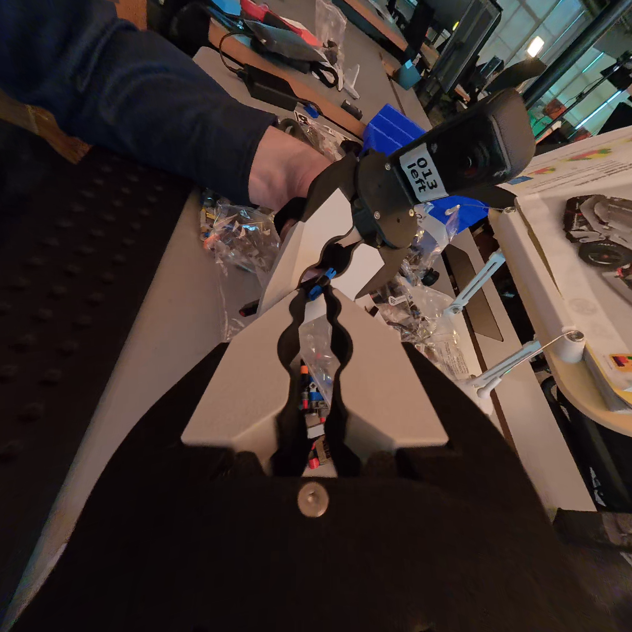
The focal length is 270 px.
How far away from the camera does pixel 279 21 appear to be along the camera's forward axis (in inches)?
26.73

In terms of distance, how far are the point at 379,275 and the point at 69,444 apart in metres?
0.237

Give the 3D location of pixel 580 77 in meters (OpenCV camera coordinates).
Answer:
(4.834, -4.347, 4.840)

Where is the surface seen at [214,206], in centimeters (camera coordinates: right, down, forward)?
(-12.4, -13.4, 32.5)

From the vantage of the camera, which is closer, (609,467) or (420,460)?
(420,460)

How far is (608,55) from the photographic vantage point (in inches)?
179.59

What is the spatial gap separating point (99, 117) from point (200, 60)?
0.398 m

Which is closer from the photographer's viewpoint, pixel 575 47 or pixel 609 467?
pixel 575 47

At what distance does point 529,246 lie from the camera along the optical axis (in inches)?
11.65

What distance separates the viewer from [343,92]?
0.724 metres

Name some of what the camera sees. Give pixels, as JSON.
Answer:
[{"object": "blue pin", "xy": [319, 285]}]

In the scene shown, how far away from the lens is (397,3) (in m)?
4.002

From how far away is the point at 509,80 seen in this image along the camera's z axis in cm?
229.2

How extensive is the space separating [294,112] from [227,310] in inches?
21.46

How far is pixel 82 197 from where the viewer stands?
9.78 inches

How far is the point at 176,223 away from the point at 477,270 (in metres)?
0.659

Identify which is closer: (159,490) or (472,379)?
(159,490)

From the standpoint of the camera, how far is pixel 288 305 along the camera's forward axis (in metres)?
0.115
